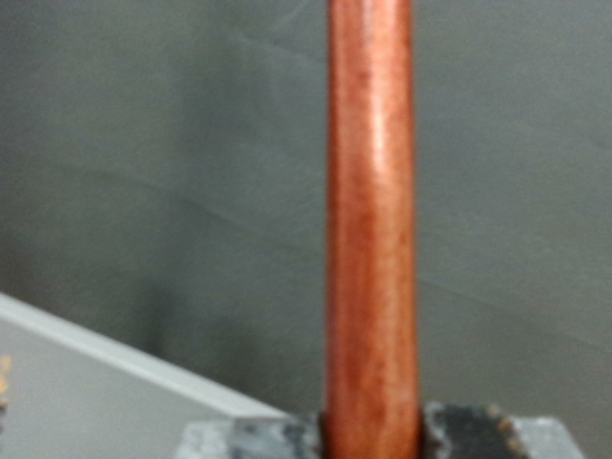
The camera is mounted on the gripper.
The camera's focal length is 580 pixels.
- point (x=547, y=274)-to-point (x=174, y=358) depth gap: 10.6 centimetres
